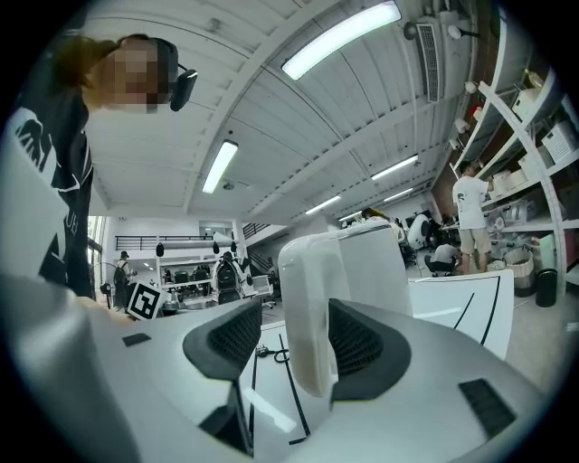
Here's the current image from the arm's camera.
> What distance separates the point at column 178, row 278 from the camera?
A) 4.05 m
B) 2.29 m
B
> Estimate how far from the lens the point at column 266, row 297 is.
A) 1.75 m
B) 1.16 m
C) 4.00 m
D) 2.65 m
C
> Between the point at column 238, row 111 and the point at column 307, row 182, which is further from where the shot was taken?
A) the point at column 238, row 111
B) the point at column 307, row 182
B
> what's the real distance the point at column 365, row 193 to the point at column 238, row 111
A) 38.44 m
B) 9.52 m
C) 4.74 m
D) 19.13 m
C
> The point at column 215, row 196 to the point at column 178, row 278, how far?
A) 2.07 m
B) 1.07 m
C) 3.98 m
A
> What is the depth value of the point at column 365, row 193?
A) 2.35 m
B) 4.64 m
B
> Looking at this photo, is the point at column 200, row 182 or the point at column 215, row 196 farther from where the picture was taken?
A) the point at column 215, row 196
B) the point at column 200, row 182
A
